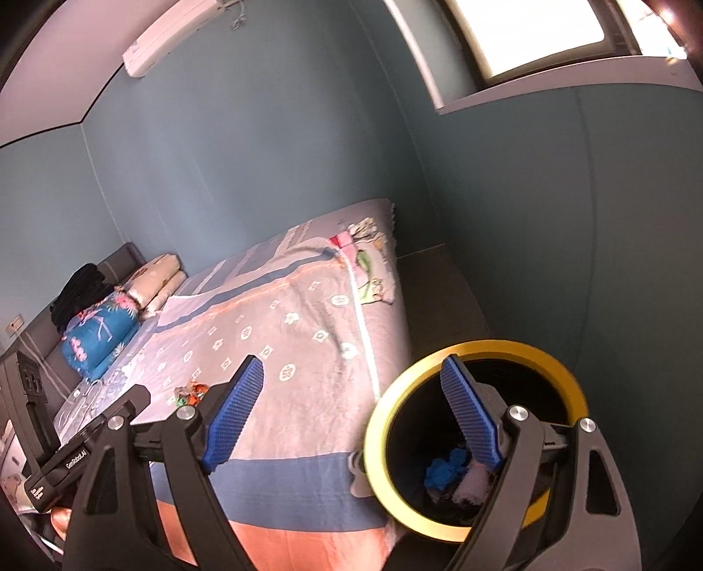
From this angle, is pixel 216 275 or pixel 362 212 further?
pixel 216 275

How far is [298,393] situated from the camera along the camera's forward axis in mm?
504

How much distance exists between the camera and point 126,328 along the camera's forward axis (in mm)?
1320

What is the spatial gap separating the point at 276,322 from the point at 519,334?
695 millimetres

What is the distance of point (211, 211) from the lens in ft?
6.00

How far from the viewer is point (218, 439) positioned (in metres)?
0.07

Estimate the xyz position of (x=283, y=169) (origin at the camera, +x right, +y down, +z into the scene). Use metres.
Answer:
(-0.460, -0.768, 1.647)

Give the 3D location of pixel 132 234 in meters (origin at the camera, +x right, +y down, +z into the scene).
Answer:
(-2.158, -0.491, 1.968)

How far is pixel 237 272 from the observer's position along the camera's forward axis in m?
1.51

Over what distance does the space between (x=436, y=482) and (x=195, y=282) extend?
79.26 inches

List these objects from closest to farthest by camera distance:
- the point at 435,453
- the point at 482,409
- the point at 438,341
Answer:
1. the point at 482,409
2. the point at 435,453
3. the point at 438,341

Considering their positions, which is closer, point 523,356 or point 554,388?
point 554,388

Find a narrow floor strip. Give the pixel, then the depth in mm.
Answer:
[440, 286], 1439 mm

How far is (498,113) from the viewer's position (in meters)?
0.36

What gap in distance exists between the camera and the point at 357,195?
170.9 centimetres

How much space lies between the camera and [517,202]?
44.7 cm

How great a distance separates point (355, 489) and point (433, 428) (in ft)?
0.56

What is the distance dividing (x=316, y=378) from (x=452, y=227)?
43.46 inches
